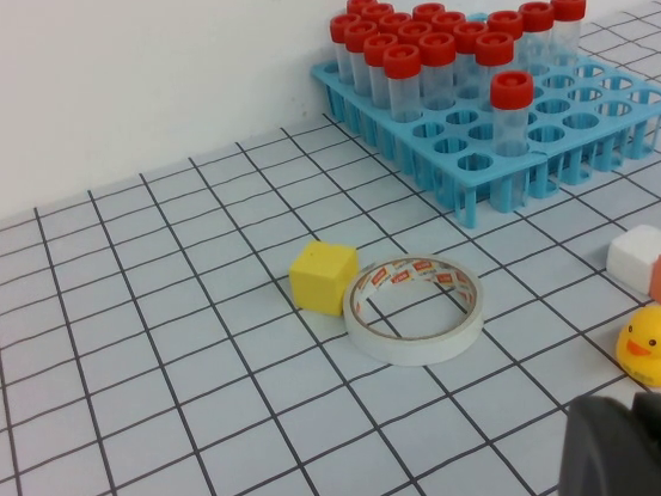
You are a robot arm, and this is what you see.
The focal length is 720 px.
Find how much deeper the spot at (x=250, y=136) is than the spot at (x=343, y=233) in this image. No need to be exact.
Around 0.15 metres.
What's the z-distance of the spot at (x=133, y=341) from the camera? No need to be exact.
Around 0.50 metres.
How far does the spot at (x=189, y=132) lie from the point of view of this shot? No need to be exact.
Around 0.69 metres.
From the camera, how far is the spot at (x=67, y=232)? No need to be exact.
Around 0.62 metres.
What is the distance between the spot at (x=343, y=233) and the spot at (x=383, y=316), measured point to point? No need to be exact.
Around 0.11 metres.
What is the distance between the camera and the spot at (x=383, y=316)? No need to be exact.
Around 0.49 metres.
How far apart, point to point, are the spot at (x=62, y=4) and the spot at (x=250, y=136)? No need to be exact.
Around 0.21 metres.
